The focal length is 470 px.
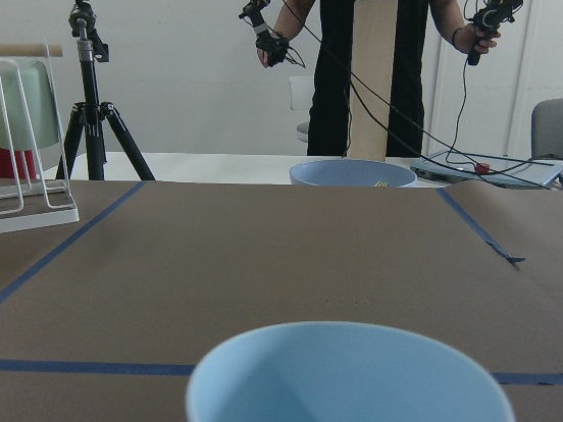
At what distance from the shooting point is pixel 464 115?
2.474m

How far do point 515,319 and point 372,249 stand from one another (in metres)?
0.146

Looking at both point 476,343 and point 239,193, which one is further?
point 239,193

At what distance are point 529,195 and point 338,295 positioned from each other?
38.9cm

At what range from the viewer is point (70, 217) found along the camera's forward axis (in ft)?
1.640

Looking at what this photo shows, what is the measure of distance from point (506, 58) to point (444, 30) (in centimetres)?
111.1

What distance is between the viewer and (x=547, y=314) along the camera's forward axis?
331 mm

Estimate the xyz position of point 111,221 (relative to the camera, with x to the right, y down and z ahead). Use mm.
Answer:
(-178, 11, 505)

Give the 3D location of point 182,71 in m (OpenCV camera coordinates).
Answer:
(-0.496, -0.695, 2.408)

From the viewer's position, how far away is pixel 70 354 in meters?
0.286

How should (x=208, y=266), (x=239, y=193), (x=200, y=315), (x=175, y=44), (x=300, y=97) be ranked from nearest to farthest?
(x=200, y=315) < (x=208, y=266) < (x=239, y=193) < (x=300, y=97) < (x=175, y=44)

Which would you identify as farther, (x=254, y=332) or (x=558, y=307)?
(x=558, y=307)

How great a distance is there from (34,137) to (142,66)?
2.054 m

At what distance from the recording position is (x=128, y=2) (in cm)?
230.5

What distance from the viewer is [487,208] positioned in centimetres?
55.8

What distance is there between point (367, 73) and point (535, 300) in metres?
0.908

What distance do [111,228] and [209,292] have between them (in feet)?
0.580

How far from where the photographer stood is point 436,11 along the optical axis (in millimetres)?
1497

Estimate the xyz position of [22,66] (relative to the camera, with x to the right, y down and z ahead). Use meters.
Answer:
(-0.255, -0.143, 0.480)

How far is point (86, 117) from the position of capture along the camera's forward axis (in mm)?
767

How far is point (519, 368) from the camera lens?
273 mm

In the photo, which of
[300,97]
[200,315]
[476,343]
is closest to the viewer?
[476,343]
